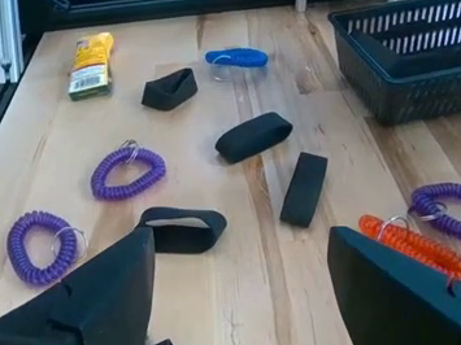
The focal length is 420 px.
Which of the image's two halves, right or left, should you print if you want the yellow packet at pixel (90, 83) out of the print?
right
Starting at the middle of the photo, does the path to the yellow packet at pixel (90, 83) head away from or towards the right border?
away from
